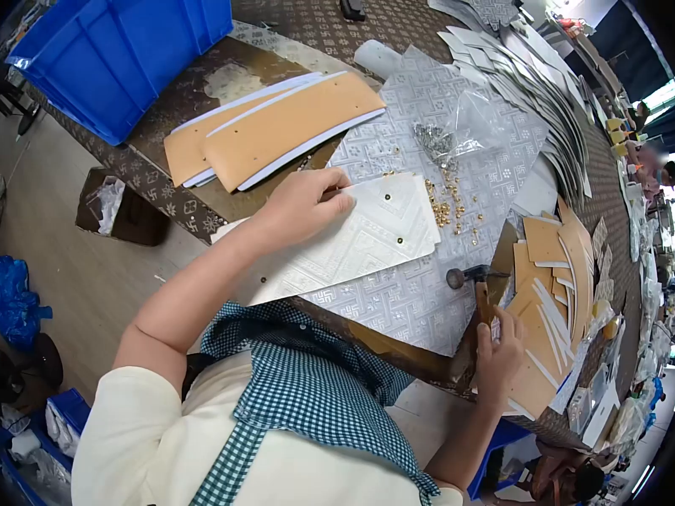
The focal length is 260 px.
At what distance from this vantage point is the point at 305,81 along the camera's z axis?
360 mm

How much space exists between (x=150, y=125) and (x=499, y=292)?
0.69 metres

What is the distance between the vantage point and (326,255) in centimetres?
32.8

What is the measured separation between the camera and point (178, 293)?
0.23 meters

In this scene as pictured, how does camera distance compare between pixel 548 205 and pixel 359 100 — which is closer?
pixel 359 100

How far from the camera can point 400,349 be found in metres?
0.36

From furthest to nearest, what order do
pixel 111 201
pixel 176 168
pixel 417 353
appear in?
pixel 111 201 > pixel 417 353 > pixel 176 168

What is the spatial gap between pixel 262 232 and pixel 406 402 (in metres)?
1.24

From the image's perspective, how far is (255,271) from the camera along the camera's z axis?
0.32m

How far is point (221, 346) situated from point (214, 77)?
48.5 cm

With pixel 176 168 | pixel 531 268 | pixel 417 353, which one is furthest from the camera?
pixel 531 268

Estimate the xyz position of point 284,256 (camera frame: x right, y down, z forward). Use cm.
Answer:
(-6.8, 0.4, 32.6)

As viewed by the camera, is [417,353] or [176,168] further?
[417,353]

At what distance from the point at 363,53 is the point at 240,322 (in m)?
0.54

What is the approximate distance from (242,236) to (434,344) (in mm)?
315

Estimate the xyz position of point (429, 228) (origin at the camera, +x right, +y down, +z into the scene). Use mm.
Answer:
(125, -34, 335)

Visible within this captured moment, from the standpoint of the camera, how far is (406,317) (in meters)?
0.36

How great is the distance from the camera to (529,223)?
0.43 m

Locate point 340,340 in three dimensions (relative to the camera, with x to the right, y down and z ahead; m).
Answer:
(0.008, 0.178, 0.508)

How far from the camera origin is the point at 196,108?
0.34m

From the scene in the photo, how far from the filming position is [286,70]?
0.37m

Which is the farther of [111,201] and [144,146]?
[111,201]

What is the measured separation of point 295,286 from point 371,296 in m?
0.10
